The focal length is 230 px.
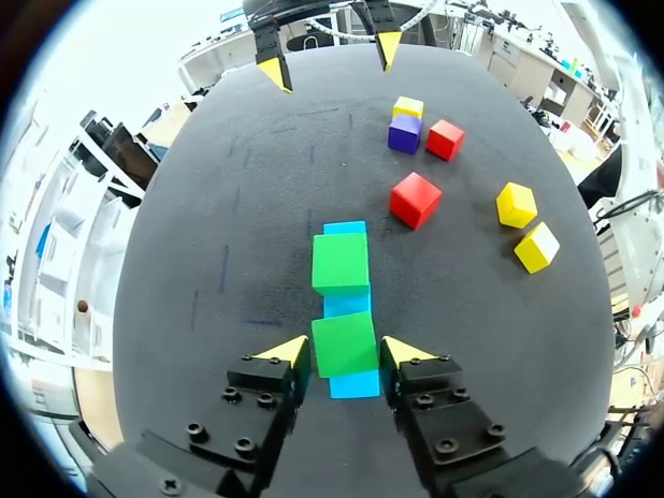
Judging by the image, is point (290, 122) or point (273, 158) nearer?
point (273, 158)

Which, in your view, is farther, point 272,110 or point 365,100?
point 272,110

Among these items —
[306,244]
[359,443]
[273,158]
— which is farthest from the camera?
[273,158]

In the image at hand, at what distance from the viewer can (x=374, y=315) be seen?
163 mm

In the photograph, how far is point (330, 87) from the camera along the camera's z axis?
0.30 meters

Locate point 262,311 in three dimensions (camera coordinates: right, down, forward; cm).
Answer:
(-5.8, 5.2, 17.6)

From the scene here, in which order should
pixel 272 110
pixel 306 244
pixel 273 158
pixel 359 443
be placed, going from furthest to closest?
1. pixel 272 110
2. pixel 273 158
3. pixel 306 244
4. pixel 359 443

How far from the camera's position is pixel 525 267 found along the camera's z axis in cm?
15.2

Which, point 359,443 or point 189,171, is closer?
point 359,443

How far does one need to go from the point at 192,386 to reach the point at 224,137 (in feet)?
1.08

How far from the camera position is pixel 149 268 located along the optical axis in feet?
0.71

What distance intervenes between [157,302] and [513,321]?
1.168 feet

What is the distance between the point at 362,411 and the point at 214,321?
0.15 m

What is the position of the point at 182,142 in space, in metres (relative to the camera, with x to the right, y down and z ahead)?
(-0.281, -0.198, 0.318)

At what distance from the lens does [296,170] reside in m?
0.23

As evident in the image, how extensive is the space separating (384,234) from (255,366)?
14.6 centimetres

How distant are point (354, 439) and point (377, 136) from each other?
29.9 cm

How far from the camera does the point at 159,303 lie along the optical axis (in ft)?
0.64

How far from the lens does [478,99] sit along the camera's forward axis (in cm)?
26.1

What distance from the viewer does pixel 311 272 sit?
184mm

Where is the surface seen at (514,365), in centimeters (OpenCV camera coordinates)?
(14.9, 9.7, 12.3)

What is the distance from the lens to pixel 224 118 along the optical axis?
0.32 metres

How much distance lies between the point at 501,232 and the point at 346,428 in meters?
0.22
